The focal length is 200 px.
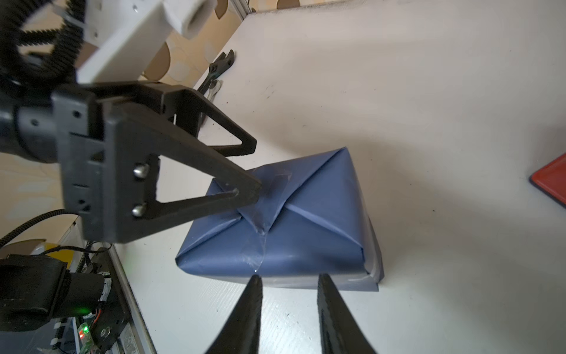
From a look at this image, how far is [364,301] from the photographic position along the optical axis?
0.685 feet

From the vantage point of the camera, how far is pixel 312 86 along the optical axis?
0.382 metres

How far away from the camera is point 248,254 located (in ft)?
0.411

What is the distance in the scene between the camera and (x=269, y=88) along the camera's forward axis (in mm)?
438

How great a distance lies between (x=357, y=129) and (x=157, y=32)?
0.846 ft

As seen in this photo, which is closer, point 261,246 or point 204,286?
point 261,246

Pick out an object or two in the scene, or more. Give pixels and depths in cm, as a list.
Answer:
- paper (306,241): 11.7 cm

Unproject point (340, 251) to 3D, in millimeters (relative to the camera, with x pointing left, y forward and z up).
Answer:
(-28, 109, -41)

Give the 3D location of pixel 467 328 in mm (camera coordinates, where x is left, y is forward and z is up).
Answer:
(-153, 170, -127)

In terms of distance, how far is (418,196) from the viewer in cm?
22.8

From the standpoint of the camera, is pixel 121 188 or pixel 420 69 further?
pixel 420 69

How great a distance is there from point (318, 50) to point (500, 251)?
1.358 ft

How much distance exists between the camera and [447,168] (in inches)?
8.96

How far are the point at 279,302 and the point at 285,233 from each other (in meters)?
0.166

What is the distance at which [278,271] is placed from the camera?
0.390 ft

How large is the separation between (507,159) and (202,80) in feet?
2.187

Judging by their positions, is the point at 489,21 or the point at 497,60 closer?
the point at 497,60

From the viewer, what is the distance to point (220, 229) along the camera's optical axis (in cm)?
14.2
